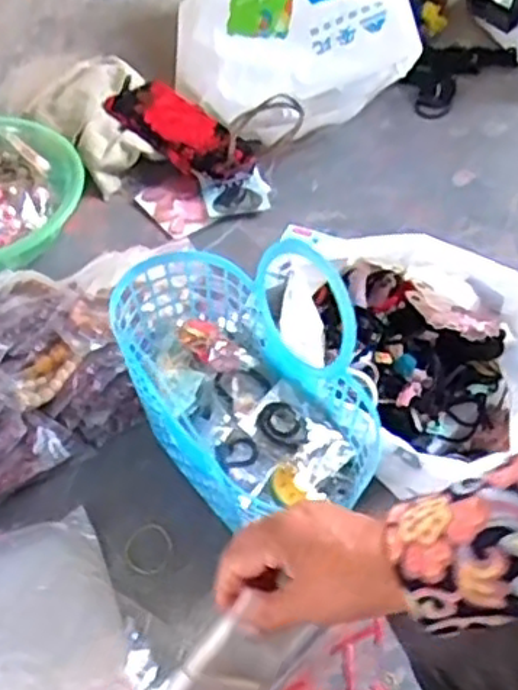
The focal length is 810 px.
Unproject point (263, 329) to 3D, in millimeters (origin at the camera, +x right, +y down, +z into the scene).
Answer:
(5, -12, 701)

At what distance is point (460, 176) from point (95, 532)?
63.1 centimetres

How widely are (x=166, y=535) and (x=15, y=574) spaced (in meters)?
0.133

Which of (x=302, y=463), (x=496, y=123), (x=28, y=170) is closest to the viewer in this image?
(x=302, y=463)

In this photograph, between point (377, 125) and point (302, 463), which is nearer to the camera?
point (302, 463)

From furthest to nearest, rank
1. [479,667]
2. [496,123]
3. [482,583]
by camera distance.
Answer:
[496,123]
[479,667]
[482,583]

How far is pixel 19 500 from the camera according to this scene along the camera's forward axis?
2.542 ft

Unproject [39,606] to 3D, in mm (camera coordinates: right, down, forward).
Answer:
(-186, 224, 691)

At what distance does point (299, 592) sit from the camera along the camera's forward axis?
0.438m

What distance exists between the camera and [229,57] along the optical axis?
1078 mm

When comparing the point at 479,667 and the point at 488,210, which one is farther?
the point at 488,210

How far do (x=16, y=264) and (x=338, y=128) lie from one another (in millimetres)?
456

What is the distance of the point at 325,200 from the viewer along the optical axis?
1.024 m

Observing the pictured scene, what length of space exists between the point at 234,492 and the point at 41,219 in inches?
16.86

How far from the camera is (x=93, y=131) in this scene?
3.420 ft

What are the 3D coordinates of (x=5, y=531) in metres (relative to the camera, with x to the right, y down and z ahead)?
(-0.233, 0.173, 0.753)

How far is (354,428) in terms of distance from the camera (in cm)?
66.9

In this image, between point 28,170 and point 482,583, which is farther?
point 28,170

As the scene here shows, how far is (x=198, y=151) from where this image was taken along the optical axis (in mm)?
1003

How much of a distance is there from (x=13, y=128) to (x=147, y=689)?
669 millimetres

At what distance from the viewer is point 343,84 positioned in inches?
41.03

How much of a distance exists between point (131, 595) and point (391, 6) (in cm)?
76.6

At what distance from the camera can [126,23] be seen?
4.124ft
